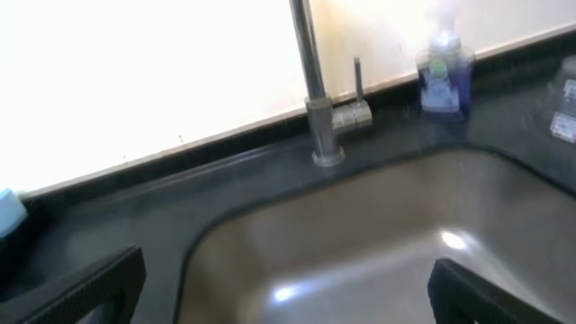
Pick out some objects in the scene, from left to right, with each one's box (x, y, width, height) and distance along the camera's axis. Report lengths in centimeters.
metal sink: [178, 150, 398, 174]; 48.5 cm
silver faucet: [290, 0, 82, 166]; 42.3 cm
clear bottle: [417, 6, 57, 116]; 45.5 cm

